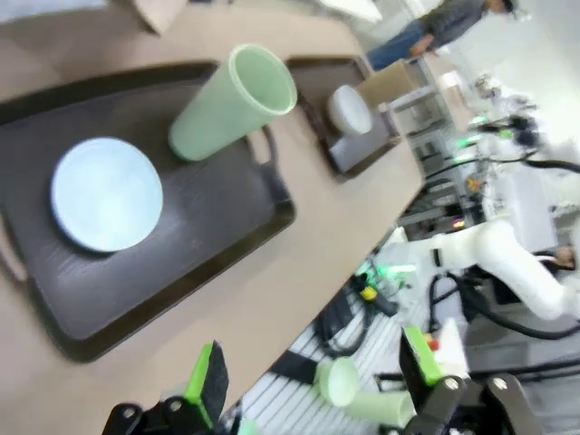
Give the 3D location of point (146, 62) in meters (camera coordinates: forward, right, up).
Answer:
(0.413, -0.203, 0.237)

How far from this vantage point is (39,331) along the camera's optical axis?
25.0 cm

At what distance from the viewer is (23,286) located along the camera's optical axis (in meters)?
0.25

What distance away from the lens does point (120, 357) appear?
1.054 feet

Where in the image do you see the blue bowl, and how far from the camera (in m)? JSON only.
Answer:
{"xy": [107, 192], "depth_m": 0.329}

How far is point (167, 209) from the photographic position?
40.7cm

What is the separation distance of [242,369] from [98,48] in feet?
1.66

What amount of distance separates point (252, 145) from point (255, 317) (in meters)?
0.30

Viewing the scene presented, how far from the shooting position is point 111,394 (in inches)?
11.81

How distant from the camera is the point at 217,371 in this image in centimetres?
12.0

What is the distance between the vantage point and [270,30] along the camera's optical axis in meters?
0.72

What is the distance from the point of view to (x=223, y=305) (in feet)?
1.50

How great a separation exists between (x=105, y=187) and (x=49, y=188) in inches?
2.61

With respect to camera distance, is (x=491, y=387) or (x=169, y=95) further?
(x=169, y=95)

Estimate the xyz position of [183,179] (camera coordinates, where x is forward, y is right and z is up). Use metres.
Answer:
(0.439, -0.140, 0.062)

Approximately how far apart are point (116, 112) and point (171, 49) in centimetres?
17.0

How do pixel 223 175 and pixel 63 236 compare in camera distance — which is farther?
pixel 223 175
